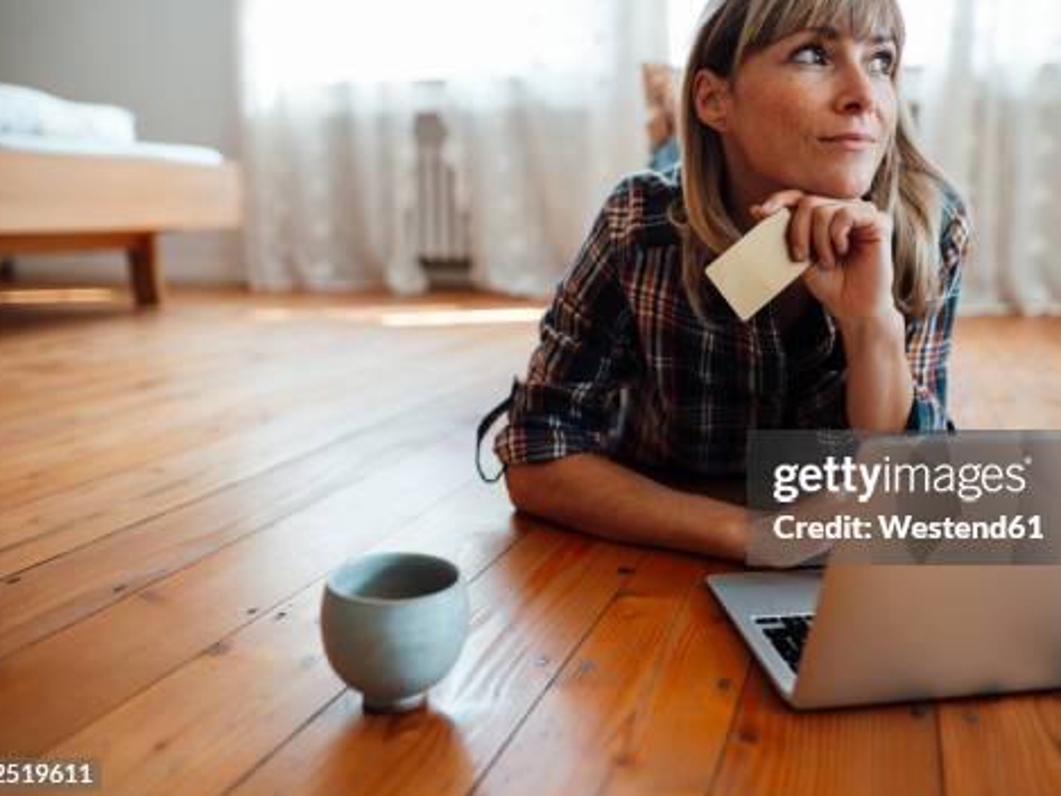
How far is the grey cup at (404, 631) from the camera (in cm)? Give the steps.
Endpoints: (394, 551), (394, 711)
True size: about 9.8 cm
Size in the image = 711 - 551 = 160 px
Focal length: about 1010 px
Depth = focal length * true size / size in the image = 1010 * 9.8 / 160 = 61.9 cm
